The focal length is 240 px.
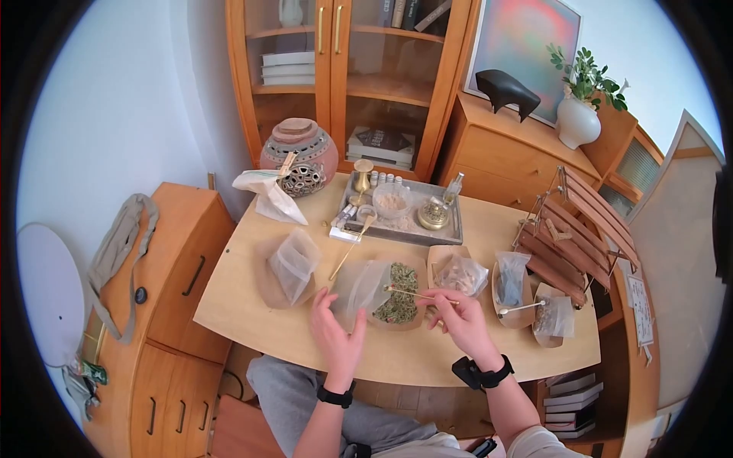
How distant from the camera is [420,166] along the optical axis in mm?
863

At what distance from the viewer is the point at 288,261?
16.61 inches

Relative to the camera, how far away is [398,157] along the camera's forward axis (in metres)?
0.903

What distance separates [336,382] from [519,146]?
2.724 ft

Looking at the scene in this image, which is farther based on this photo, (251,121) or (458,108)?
(251,121)

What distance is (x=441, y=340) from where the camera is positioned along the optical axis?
1.398 feet

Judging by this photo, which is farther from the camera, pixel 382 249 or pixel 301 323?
pixel 382 249

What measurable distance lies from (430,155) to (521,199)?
1.369 feet

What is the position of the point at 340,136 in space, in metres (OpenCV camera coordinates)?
(-0.126, -0.324, 0.808)

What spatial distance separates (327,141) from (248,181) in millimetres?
219

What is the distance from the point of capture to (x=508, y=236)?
2.058ft

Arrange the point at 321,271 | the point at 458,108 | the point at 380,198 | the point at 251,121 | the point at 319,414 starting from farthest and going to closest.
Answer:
the point at 251,121, the point at 458,108, the point at 380,198, the point at 321,271, the point at 319,414

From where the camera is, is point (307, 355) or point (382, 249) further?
point (382, 249)

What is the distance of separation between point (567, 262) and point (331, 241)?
2.345 feet

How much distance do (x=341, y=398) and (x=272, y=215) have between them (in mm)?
450

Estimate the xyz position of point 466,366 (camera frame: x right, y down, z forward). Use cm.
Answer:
(15.1, 23.6, 31.9)

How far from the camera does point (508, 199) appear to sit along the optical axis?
83.4 cm

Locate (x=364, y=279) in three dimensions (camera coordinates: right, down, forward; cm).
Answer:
(-2.0, 10.2, 42.9)

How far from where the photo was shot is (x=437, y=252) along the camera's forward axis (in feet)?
1.772

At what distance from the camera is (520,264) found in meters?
0.505

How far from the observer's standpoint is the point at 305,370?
17.90 inches

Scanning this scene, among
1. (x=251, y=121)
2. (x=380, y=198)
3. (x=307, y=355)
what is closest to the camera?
(x=307, y=355)

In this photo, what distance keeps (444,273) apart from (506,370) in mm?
263
